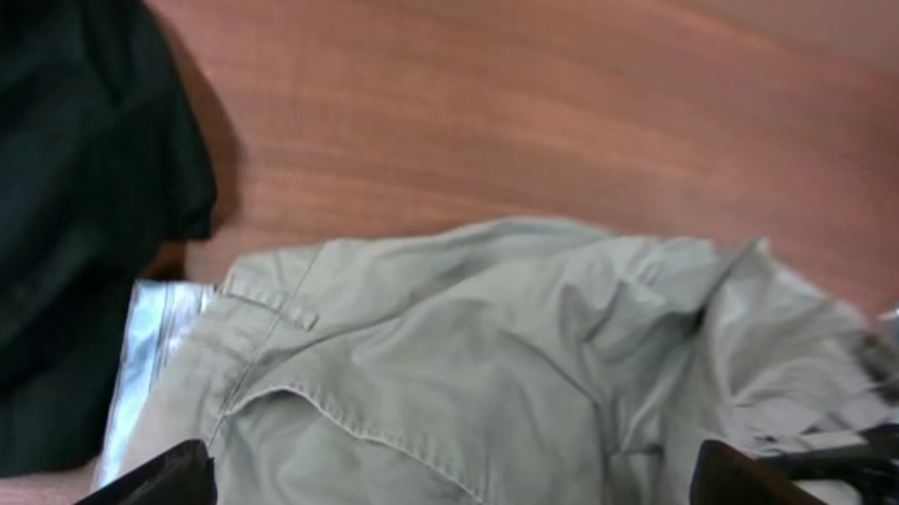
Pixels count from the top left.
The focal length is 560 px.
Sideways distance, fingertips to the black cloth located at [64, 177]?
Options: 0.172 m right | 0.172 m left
0.172 m left
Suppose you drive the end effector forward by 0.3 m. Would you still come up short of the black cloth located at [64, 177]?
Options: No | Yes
No
